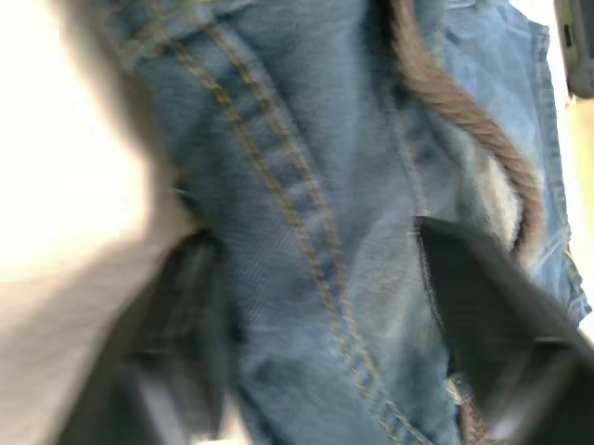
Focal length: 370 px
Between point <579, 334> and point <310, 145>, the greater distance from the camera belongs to point <310, 145>.
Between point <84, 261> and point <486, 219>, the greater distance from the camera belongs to point <486, 219>.
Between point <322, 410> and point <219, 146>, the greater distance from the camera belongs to point <322, 410>.
